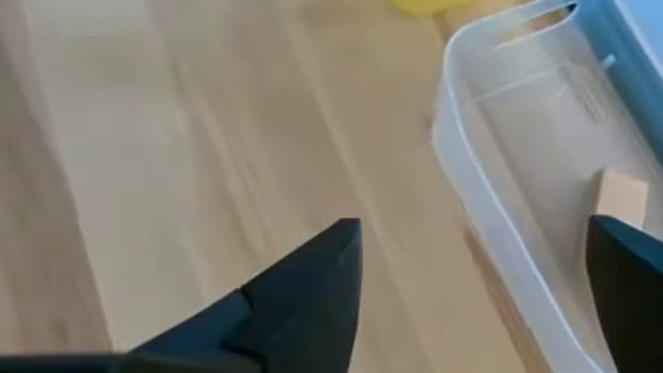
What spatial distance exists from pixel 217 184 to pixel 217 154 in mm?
17

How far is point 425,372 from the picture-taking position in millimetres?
284

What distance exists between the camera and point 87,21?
334 mm

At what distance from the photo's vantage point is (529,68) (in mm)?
339

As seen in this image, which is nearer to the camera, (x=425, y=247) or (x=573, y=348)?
(x=573, y=348)

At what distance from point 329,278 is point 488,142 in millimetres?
259

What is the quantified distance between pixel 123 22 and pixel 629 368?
1.070 ft

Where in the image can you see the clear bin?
(546, 118)

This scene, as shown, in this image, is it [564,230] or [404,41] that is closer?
[564,230]

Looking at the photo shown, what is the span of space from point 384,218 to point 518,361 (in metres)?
0.104

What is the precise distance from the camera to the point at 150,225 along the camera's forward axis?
30.2 centimetres

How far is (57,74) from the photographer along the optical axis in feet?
1.062

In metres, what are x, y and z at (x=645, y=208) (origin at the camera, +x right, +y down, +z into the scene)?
(0.179, 0.014, 0.293)

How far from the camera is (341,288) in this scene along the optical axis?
3.58 inches

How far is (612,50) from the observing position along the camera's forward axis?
0.328 m

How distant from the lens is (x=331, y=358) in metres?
0.087

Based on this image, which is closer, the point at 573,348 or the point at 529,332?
the point at 573,348

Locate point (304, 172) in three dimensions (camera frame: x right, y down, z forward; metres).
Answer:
(-0.014, -0.008, 0.313)
